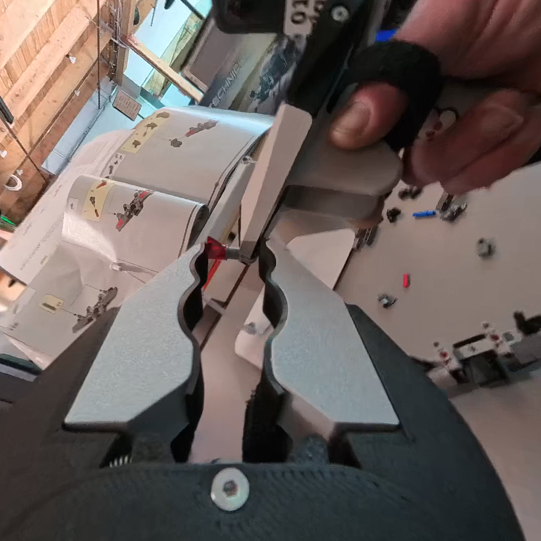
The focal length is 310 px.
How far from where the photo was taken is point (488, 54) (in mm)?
138

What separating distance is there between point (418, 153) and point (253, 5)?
13.1cm

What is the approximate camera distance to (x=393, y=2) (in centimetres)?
18.0

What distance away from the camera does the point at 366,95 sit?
0.424ft

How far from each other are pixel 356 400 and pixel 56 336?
37.0 cm

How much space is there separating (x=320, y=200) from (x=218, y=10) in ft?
0.448

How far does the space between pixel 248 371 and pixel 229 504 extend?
1.368 feet

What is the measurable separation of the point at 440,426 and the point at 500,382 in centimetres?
20.9

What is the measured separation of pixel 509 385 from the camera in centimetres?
22.7

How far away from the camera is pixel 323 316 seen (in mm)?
92

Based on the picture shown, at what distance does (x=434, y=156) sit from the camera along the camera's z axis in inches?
6.39

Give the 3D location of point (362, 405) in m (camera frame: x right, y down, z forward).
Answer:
(0.019, 0.029, 0.068)

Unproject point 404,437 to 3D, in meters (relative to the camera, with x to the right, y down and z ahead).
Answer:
(0.025, 0.033, 0.063)

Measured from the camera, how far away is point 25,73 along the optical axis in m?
4.491

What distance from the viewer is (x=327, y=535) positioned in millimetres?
45

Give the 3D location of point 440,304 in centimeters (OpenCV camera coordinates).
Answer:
(14.8, 3.1, 29.4)

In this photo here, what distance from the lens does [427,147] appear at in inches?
6.47

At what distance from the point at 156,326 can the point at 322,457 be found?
0.052 metres
